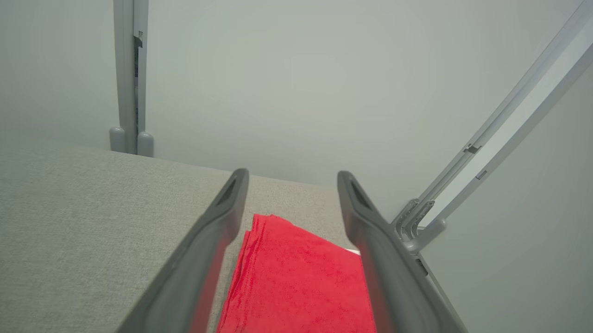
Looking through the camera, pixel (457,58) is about 50 cm away.
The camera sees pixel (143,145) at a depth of 54 cm.
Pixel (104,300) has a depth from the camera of 20 cm.
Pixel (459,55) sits 50 cm from the camera.
